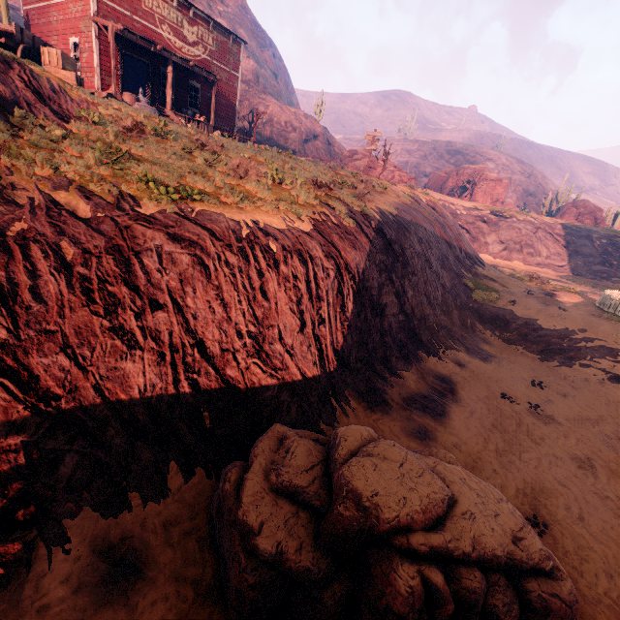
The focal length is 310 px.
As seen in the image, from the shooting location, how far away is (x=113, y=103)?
12414 millimetres

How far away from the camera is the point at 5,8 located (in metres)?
17.2

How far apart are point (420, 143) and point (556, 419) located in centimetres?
7054

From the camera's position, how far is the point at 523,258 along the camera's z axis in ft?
106

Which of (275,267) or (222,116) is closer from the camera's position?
(275,267)

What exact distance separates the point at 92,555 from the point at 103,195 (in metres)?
6.72

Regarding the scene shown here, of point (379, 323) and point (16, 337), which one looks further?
point (379, 323)

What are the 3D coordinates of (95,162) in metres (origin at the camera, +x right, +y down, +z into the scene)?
(-5.23, -3.60, 7.55)

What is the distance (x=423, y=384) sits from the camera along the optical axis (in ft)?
35.6

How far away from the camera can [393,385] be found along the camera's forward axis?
10219 mm

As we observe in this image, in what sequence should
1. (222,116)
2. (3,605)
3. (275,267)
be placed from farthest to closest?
(222,116) > (275,267) > (3,605)

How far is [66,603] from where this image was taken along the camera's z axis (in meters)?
4.08

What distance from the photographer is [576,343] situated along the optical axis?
14.5 metres

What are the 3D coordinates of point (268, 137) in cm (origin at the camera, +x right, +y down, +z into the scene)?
(-510, -2141, 3838)

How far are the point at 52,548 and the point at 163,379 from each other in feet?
9.16

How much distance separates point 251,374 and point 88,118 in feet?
34.4

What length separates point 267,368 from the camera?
7.43 metres

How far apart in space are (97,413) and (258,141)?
3964 centimetres

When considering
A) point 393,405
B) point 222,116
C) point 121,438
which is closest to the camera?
point 121,438

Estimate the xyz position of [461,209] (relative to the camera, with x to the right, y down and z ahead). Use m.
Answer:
(17.85, -11.81, 36.50)

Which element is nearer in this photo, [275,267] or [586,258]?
[275,267]

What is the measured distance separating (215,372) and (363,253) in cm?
668

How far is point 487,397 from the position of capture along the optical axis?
1091 centimetres
